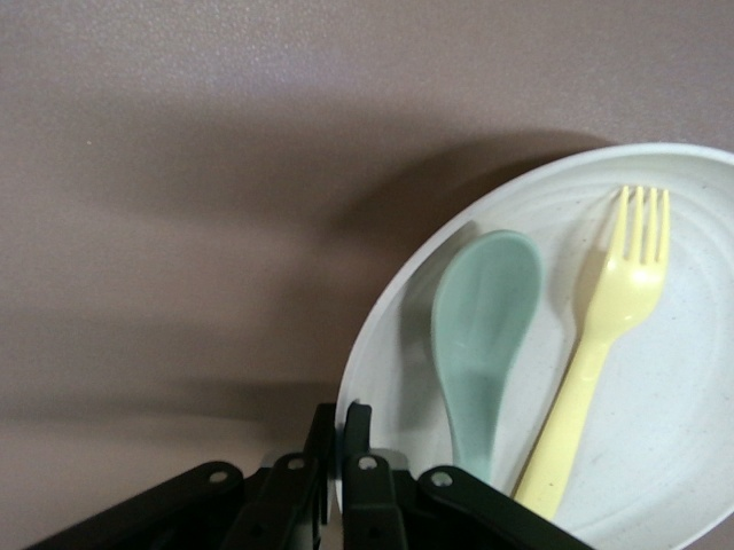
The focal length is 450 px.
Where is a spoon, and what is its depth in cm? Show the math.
Pixel: (487, 292)
Endpoints: (450, 427), (505, 231)
Size in pixels = √((505 − 450)² + (427 − 231)²) = 204 px
Real size ≈ 7.4 cm
Distance = focal length × real size / size in pixels = 450 × 7.4 / 204 = 16.3 cm
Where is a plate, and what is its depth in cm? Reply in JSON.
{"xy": [650, 486], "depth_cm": 21.1}
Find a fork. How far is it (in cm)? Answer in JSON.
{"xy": [627, 291], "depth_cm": 16.4}
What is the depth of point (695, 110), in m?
0.154
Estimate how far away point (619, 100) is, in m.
0.149
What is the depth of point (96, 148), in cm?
12.9
